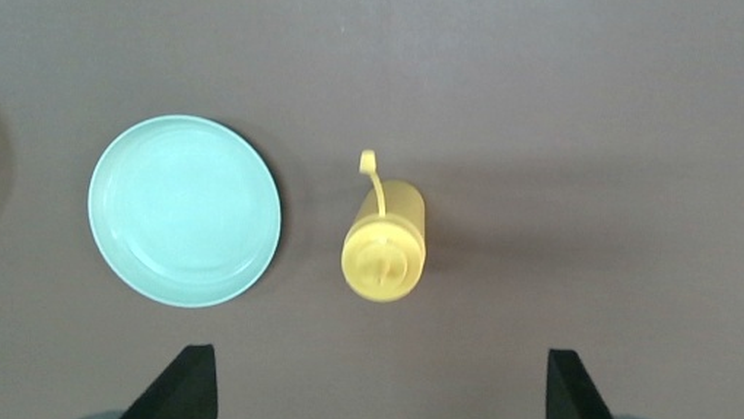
I'd like the distance from the camera to the yellow squeeze bottle @ x=382, y=248. I need it in centimeters. Roughly is fine.
About 41 centimeters
Is the yellow squeeze bottle @ x=382, y=248 rightward of where the gripper currently is?
Nope
